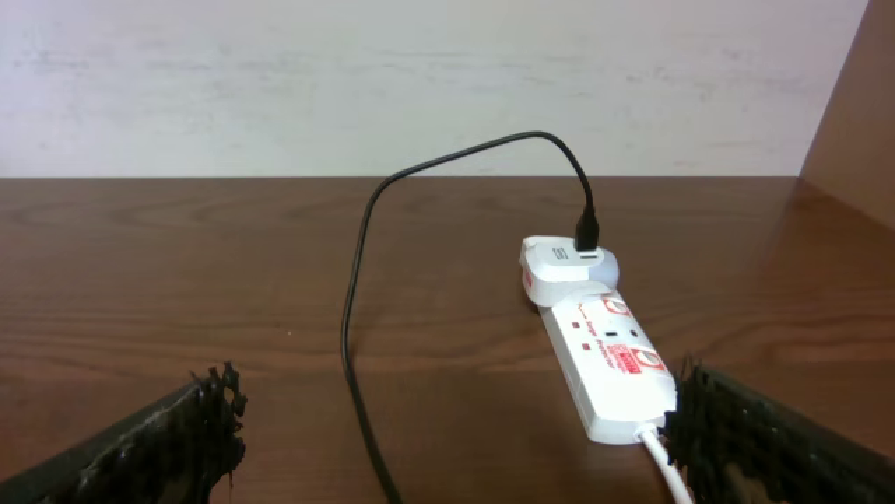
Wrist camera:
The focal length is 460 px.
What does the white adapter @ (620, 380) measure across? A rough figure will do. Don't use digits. Six centimetres
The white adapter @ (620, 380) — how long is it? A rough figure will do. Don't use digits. Fifteen centimetres
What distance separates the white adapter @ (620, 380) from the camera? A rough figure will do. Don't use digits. Twenty-eight centimetres
